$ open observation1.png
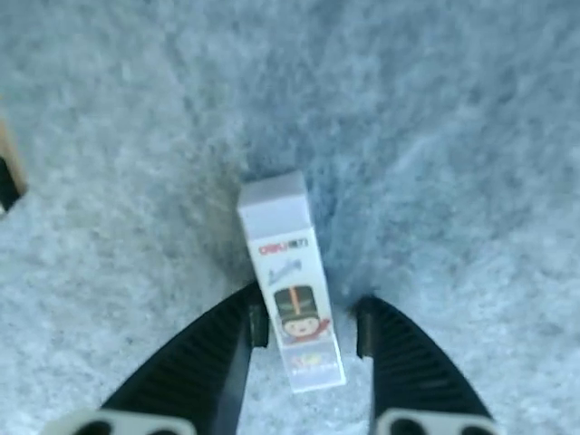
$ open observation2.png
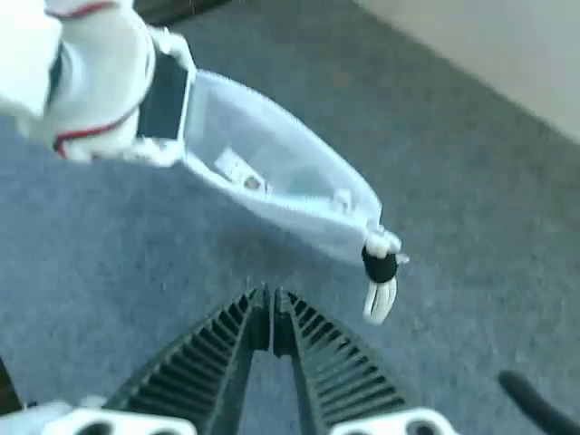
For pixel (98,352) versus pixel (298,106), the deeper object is pixel (298,106).
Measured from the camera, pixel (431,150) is 48.3 cm away.
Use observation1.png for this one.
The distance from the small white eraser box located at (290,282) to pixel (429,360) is 3.7 cm.
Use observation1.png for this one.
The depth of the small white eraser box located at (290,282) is 10.2 cm.
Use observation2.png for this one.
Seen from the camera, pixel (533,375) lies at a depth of 34.5 cm.
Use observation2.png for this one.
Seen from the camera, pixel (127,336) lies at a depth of 38.4 cm.
